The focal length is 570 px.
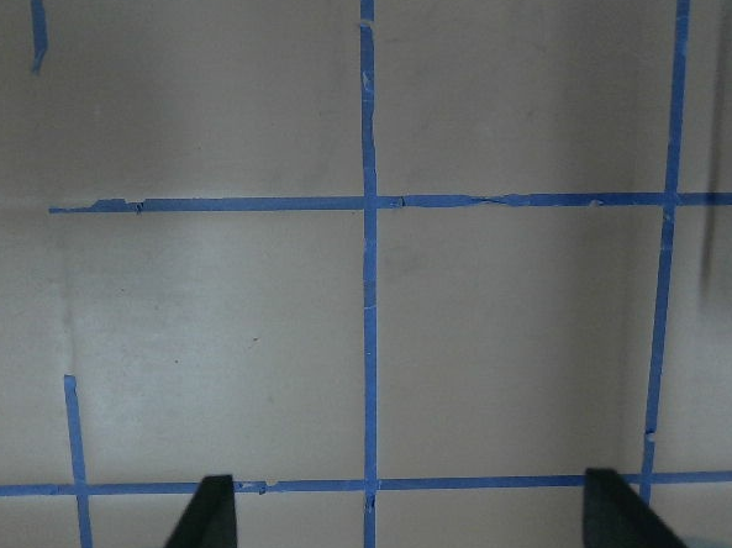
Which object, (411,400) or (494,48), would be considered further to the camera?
(411,400)

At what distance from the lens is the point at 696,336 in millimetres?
475

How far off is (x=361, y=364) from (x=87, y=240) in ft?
0.78

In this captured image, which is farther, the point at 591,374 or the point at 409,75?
the point at 591,374

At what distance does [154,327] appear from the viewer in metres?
0.46

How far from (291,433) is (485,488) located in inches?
6.82

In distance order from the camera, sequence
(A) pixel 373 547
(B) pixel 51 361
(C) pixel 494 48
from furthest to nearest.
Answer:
(A) pixel 373 547
(B) pixel 51 361
(C) pixel 494 48

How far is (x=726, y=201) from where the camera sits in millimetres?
456

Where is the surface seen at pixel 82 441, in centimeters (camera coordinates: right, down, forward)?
(-23.8, 14.0, 47.8)

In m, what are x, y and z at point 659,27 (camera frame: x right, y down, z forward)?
(0.221, -0.186, 0.433)

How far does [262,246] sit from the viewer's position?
1.489ft

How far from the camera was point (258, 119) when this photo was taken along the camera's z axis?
0.44 meters

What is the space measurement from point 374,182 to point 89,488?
353 mm

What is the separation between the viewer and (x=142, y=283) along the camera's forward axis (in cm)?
45.7

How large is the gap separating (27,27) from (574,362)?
497mm

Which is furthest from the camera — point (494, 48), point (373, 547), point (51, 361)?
point (373, 547)

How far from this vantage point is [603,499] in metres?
0.13

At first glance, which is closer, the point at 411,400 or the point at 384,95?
the point at 384,95

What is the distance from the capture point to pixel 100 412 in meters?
0.47

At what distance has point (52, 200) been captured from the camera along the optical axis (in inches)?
17.48

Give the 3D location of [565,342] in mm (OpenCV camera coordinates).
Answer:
(165, 56, 473)

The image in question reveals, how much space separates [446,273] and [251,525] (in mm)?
275

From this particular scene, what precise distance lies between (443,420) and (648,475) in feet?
0.61
